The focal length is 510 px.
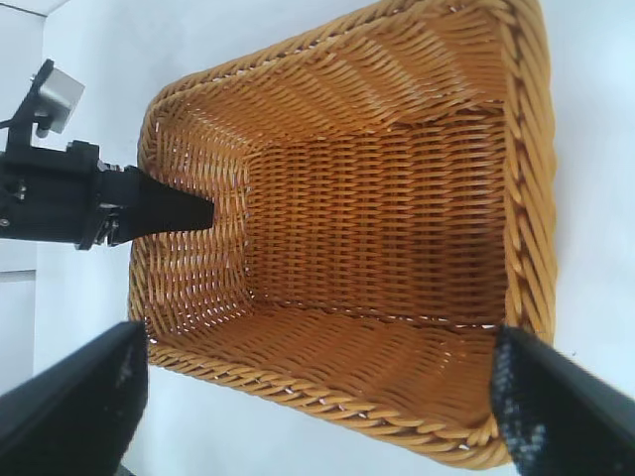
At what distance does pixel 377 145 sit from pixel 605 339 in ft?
0.538

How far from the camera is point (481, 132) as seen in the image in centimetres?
27.6

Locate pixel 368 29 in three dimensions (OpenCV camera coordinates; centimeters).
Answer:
(2.1, -8.9, 23.0)

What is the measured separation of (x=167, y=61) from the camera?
18.92 inches

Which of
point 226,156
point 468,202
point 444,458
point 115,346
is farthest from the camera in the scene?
point 226,156

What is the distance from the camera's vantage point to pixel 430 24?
0.214 metres

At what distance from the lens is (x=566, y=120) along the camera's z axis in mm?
254

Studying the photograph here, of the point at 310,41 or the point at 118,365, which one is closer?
the point at 118,365

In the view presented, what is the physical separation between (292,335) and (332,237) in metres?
0.070

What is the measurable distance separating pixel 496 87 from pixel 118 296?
42.8 cm

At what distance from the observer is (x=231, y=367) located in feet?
0.954

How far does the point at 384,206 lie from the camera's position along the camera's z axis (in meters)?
0.313

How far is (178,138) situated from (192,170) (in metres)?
0.026

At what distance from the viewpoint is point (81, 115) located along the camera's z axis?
0.592 meters

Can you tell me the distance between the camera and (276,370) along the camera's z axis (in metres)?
0.276

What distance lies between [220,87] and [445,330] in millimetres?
193

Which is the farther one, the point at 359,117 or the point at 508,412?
the point at 359,117

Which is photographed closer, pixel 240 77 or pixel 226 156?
pixel 240 77

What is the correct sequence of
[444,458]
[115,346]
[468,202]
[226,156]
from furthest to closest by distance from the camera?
[226,156] → [468,202] → [444,458] → [115,346]

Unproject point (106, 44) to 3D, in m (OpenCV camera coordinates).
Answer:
(-0.234, -0.199, 0.561)

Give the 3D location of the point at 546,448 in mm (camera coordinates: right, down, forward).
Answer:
(43, 42, 97)

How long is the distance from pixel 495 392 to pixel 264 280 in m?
0.276

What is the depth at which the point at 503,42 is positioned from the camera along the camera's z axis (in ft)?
0.609
